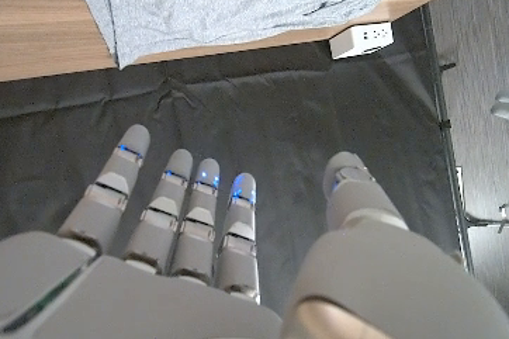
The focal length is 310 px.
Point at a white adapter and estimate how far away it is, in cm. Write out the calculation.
Position in the image: (363, 38)
Edge pixels: (331, 45), (391, 34)
Size in pixels = sqrt((391 - 331)^2 + (45 - 34)^2) = 61 px
Physical size: about 15.4 cm
Depth = focal length * physical size / size in pixels = 310 * 15.4 / 61 = 78.3 cm
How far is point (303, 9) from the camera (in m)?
0.495
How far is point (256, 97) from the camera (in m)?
0.672
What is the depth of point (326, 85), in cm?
75.8
